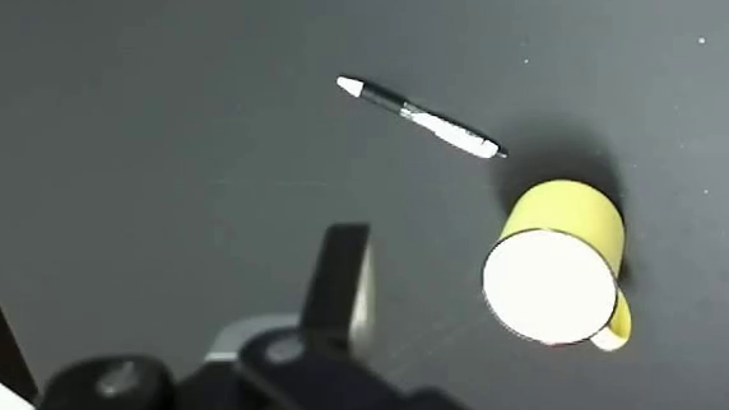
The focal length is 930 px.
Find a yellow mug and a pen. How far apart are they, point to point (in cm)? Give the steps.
Yellow mug: pixel (553, 296), depth ≈ 64.5 cm
Pen: pixel (468, 139), depth ≈ 70.4 cm
Gap across the image ≈ 12.4 cm
Depth gap = 70.4 - 64.5 = 5.9 cm
Total distance = sqrt(gap across the image^2 + depth gap^2) = sqrt(12.4^2 + 5.9^2) = 13.7 cm
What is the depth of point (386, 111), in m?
0.717
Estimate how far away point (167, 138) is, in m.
0.783
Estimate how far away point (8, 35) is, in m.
0.776
